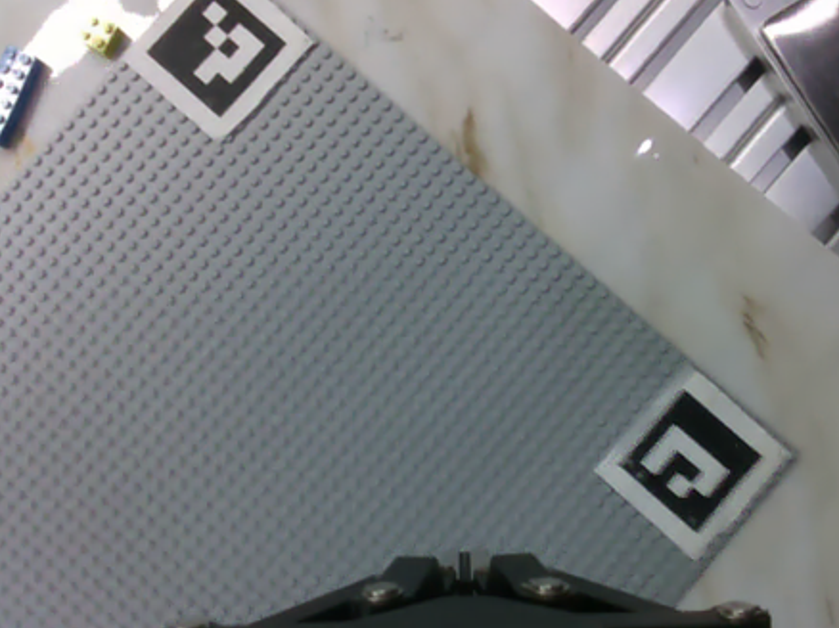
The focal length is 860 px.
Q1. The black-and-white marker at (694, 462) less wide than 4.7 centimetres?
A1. Nope.

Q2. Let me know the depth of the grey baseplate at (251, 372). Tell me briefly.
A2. That's 42.8 centimetres.

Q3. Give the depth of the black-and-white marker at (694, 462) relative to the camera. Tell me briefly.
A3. The depth is 42.6 centimetres.

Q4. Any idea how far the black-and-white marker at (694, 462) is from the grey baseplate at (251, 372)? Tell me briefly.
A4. It comes to 22.3 centimetres.

